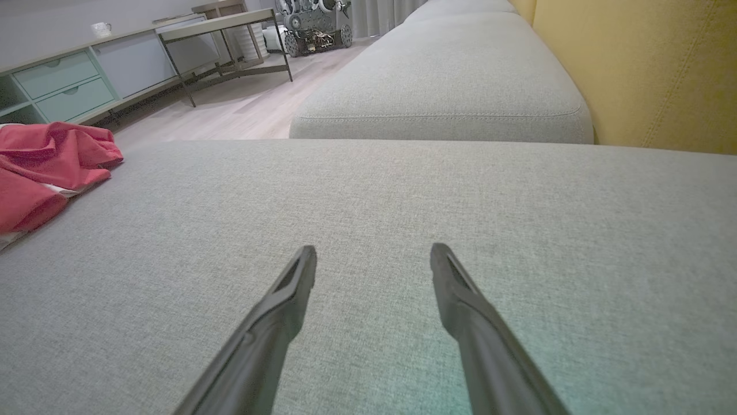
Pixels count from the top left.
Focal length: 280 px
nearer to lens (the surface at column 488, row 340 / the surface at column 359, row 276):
the surface at column 488, row 340
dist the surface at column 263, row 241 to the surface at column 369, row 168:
4.9 inches
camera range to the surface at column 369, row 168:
10.9 inches
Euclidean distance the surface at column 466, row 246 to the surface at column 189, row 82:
124.4 inches
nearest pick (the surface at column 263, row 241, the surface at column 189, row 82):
the surface at column 263, row 241
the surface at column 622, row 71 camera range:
16.0 inches
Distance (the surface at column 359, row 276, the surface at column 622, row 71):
20.7 inches
